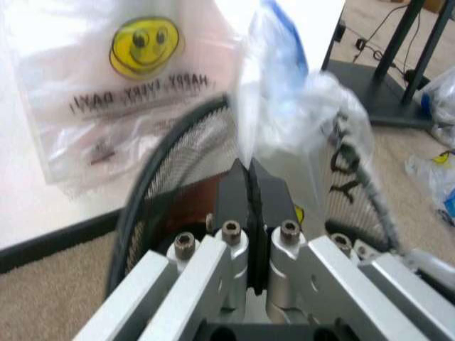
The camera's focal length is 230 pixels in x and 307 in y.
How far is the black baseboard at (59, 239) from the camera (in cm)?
47.1
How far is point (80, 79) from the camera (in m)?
0.312
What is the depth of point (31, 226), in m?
0.454
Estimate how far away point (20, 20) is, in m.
0.258
